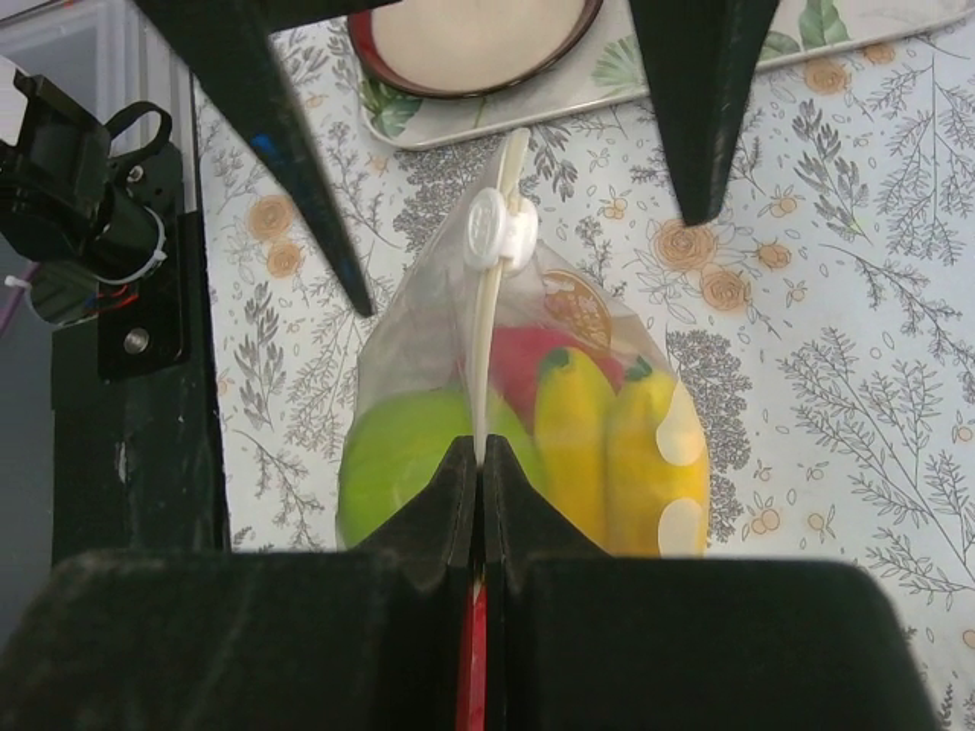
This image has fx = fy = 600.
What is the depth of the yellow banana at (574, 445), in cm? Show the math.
Physical size ≈ 2.1 cm
Edge pixels: (534, 444), (601, 447)
Size in the image = √((601 - 534)² + (447 - 444)²) = 67 px
Distance from the camera = focal length × physical size / size in the image = 600 × 2.1 / 67 = 18.8 cm
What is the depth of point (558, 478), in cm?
18.7
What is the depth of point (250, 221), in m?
0.458
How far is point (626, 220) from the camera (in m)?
0.404
